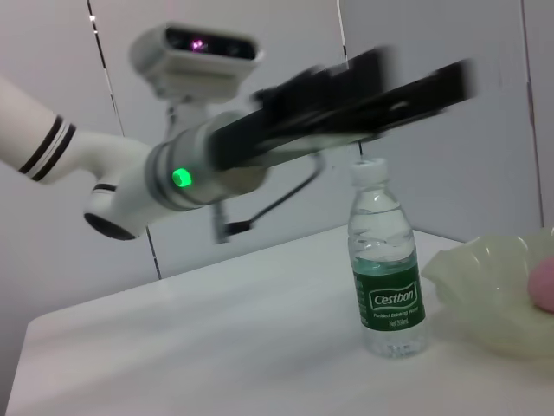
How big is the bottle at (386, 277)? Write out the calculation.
True span: about 17.9 cm
Opposite edges: (367, 160), (400, 356)
Apparent span = sqrt((400 - 367)^2 + (356 - 160)^2) = 199 px
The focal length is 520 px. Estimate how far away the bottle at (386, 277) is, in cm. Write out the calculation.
Depth = focal length * true span / apparent span = 520 * 17.9 / 199 = 46.8 cm
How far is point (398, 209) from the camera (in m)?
0.465
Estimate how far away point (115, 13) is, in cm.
78.9
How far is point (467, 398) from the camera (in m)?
0.406
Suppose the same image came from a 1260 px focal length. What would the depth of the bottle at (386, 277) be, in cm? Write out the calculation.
Depth = focal length * true span / apparent span = 1260 * 17.9 / 199 = 113.3 cm
